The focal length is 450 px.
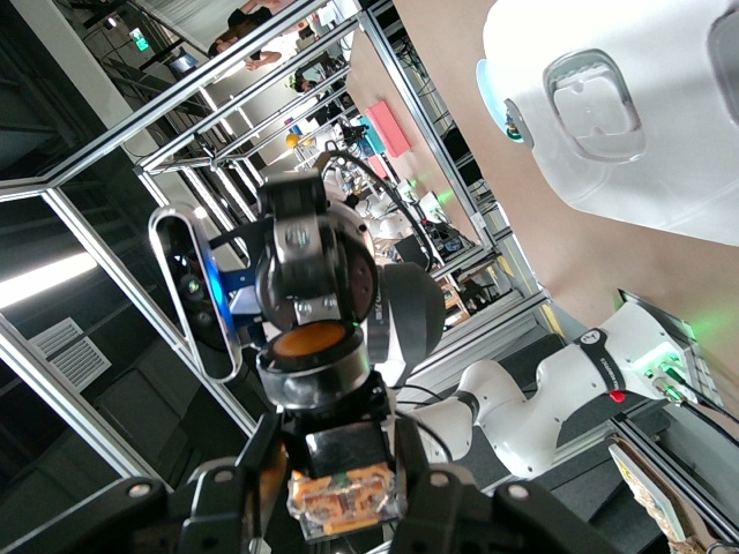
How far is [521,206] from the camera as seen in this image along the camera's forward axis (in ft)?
4.104

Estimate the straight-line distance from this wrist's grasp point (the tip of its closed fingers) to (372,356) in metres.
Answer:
0.214

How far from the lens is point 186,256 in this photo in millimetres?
240

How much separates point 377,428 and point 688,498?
1682 millimetres

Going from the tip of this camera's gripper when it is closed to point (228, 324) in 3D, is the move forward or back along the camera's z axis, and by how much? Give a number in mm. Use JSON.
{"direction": "forward", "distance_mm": 91}

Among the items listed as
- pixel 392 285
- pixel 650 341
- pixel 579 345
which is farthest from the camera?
pixel 579 345

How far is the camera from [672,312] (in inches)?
30.60

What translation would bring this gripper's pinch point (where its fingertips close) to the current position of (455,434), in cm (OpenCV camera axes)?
(15.7, 21.5, 62.2)

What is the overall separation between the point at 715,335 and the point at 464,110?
81.8cm

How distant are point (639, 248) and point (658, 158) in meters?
0.509

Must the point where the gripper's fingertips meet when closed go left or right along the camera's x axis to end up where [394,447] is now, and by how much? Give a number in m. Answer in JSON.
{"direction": "right", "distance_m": 0.018}

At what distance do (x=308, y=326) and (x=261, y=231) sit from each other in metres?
0.090

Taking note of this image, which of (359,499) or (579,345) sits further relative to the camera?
(579,345)

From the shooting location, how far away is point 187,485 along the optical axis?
0.394 ft

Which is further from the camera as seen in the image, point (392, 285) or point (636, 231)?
point (636, 231)

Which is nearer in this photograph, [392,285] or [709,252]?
[392,285]

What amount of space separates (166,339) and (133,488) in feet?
5.004

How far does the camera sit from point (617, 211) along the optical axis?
0.419 meters

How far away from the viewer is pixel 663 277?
2.430 ft

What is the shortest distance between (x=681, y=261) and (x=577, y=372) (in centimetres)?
28.0

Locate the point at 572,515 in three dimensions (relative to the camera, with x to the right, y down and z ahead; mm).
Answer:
(45, 54, 101)

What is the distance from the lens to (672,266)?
2.274ft

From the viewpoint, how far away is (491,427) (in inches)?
32.32

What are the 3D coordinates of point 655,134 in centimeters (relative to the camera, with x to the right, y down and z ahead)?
(19.7, -10.1, 30.9)

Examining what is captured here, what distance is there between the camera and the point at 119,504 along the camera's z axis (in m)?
0.101

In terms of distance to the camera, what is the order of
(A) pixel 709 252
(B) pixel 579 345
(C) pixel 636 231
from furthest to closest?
(B) pixel 579 345 → (C) pixel 636 231 → (A) pixel 709 252

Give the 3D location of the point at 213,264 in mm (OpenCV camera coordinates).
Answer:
(-89, -8, 249)
